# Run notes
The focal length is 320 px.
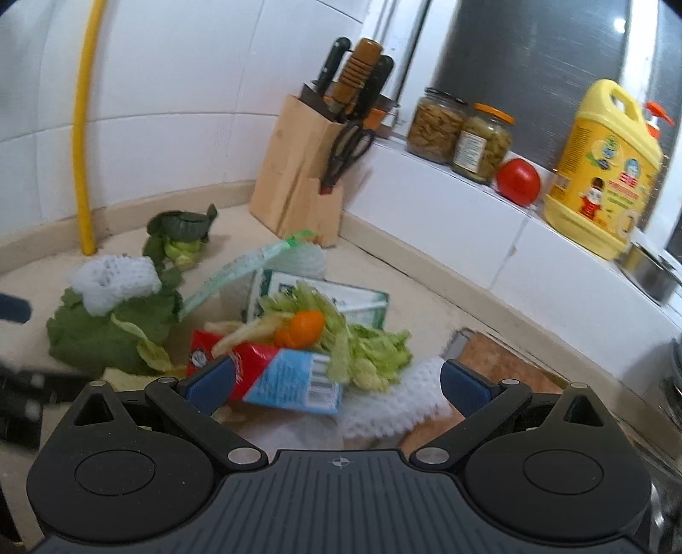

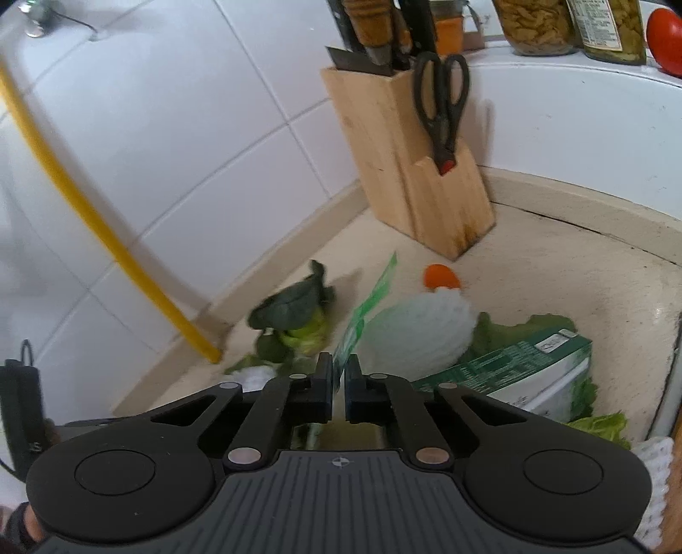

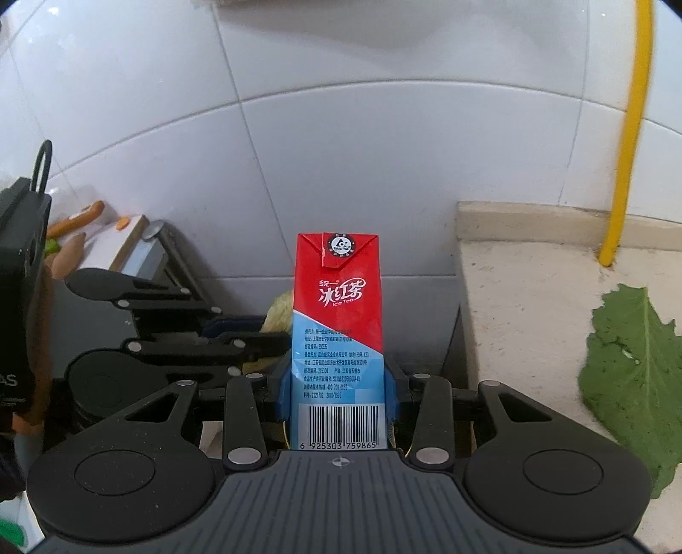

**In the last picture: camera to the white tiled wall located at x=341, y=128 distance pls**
0.266 m

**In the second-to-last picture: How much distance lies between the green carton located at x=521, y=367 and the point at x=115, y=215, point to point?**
0.397 m

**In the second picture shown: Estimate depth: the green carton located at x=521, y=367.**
0.149 m

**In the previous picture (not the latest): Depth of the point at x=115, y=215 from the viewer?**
0.287 m

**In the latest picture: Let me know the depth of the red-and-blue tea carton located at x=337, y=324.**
0.127 m

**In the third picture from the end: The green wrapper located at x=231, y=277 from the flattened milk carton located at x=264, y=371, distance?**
0.091 m

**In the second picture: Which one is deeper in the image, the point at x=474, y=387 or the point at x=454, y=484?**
the point at x=474, y=387

